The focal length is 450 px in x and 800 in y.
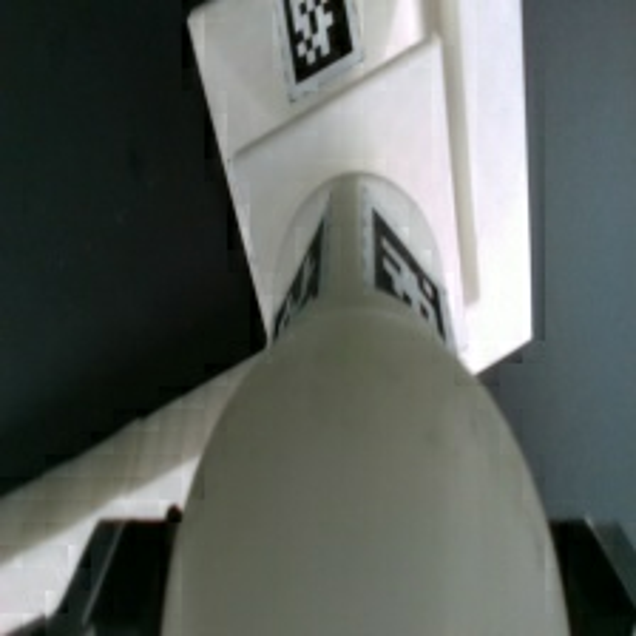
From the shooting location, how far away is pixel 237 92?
0.522ft

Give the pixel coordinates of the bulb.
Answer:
(356, 427)

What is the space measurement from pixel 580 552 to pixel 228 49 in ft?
0.44

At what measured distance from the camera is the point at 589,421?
243mm

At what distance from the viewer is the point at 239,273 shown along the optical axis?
0.646 feet

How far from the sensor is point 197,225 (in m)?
0.19

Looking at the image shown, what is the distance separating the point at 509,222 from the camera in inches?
6.68

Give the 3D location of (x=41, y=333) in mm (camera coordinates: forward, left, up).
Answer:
(196, 122, -5)

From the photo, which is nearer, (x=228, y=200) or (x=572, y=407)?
(x=228, y=200)

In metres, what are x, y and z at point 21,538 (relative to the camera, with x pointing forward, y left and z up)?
(0.196, 0.132, -0.055)

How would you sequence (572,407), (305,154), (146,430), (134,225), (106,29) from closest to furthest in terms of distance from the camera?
(305,154)
(106,29)
(134,225)
(146,430)
(572,407)

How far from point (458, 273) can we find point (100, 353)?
0.511ft

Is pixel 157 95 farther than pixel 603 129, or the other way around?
pixel 603 129

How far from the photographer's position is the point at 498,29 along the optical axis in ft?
0.49

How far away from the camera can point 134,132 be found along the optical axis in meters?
0.18

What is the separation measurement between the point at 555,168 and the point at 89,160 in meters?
0.20

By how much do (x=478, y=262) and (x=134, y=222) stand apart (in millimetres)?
139

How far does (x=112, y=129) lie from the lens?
0.17 metres
